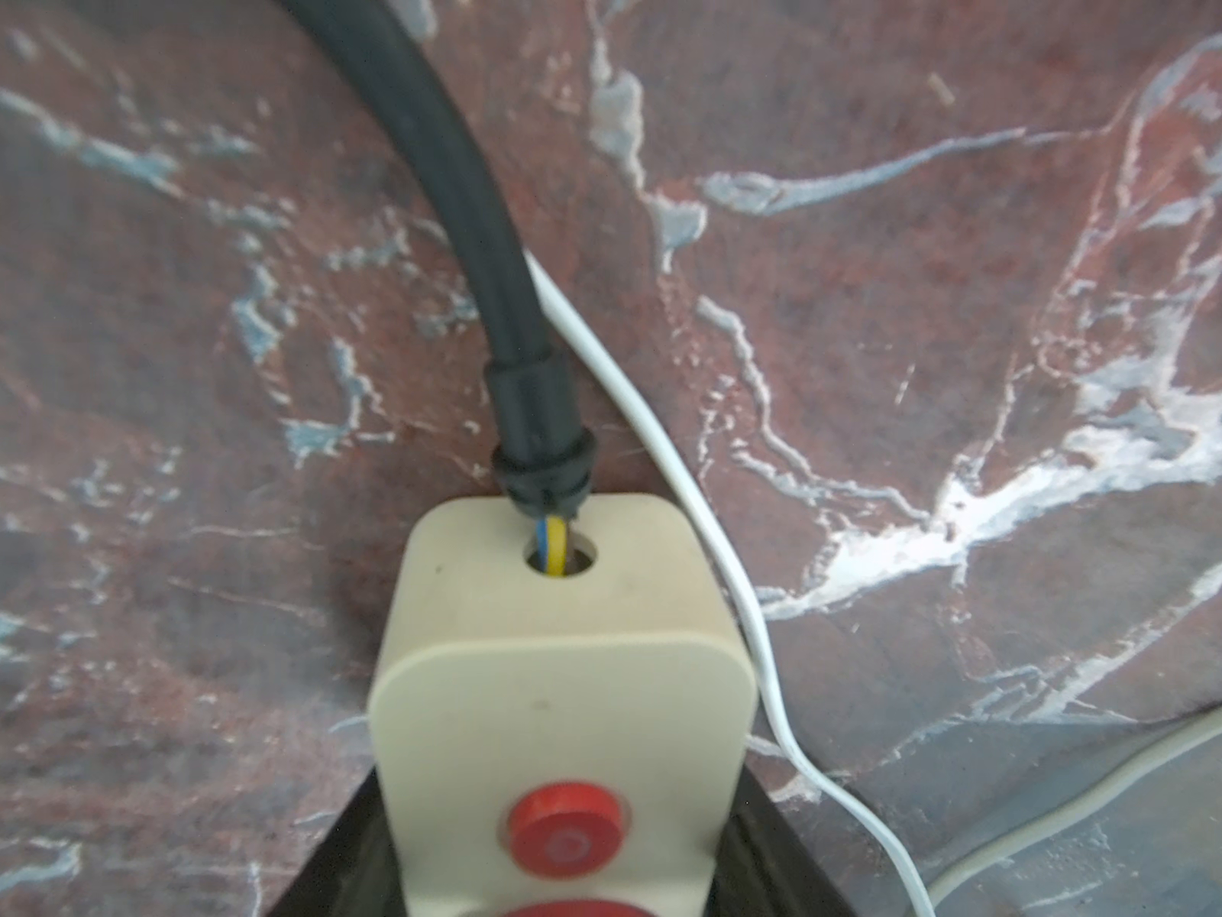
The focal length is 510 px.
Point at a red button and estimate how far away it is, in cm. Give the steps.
Location: (564, 826)
Opposite edges: (507, 834), (623, 825)
Size in pixels = sqrt((623 - 507)^2 + (834 - 825)^2) = 116 px
Real size: about 1.5 cm
Depth = focal length * real size / size in pixels = 510 * 1.5 / 116 = 6.6 cm
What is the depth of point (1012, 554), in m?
0.105
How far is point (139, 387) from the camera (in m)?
0.065
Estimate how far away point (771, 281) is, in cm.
7.3
